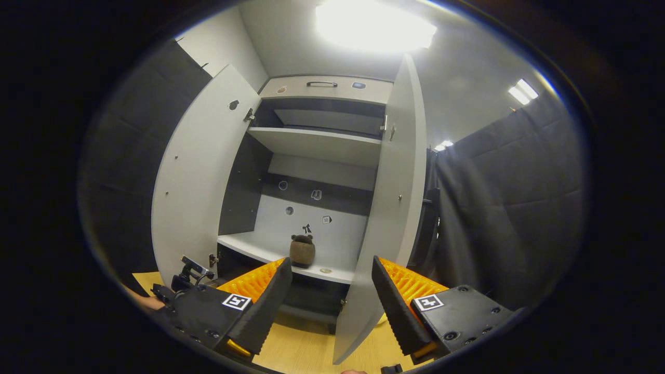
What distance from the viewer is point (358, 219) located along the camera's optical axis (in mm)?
716

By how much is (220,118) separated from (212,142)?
4.17 inches

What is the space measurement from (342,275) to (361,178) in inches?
18.74

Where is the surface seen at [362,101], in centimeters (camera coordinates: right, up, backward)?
(11.1, 39.7, -55.7)

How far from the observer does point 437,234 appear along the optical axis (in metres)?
1.017

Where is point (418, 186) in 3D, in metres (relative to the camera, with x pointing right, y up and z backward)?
(0.094, 0.005, -0.168)

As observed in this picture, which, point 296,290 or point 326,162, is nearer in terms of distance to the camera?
point 296,290

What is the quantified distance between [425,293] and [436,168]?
4.964 ft

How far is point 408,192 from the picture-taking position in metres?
0.182

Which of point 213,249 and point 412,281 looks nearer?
point 412,281

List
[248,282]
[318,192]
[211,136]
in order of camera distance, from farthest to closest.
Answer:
[318,192]
[211,136]
[248,282]

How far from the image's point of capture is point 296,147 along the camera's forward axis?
2.295ft

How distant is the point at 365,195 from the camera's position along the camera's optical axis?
2.403ft

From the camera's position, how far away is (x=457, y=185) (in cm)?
97.1

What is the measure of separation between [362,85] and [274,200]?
0.725 metres

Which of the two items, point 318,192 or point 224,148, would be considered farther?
point 318,192

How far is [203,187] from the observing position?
461 millimetres

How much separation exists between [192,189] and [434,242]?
1.414 metres

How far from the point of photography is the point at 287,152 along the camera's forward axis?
2.580ft

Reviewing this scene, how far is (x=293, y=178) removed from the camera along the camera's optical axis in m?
0.783

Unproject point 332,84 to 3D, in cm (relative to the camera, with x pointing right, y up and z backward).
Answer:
(-0.7, 51.8, -58.0)

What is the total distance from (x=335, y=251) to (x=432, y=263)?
0.805 metres

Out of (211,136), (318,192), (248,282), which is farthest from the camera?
(318,192)
